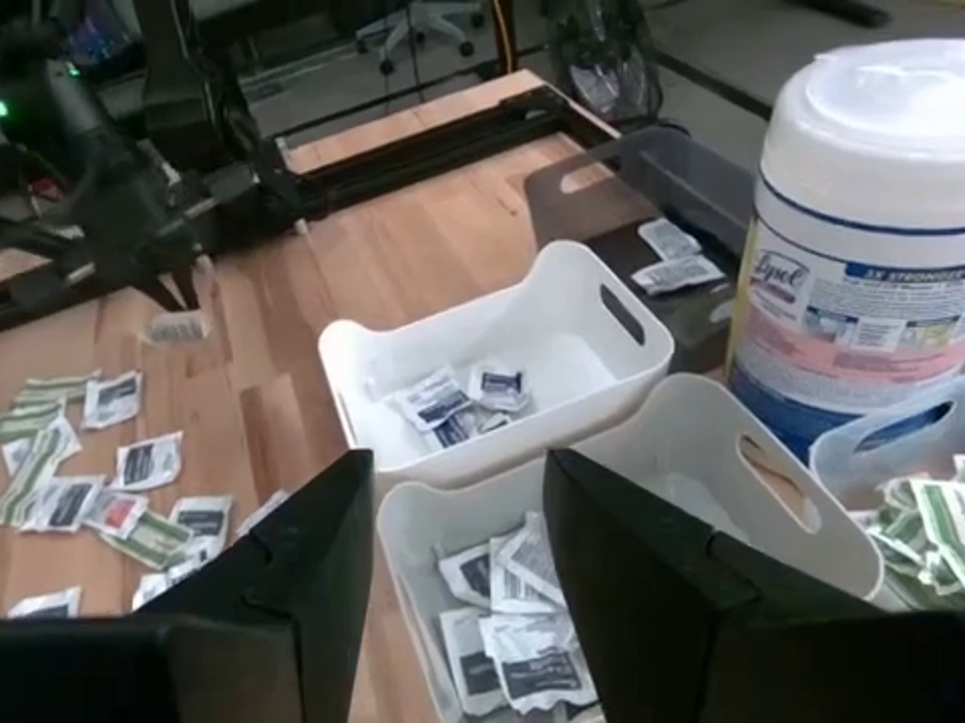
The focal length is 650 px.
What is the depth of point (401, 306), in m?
0.569
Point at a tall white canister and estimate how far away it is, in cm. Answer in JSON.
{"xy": [897, 189], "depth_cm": 24.4}
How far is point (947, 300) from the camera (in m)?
0.268
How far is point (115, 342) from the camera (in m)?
0.620
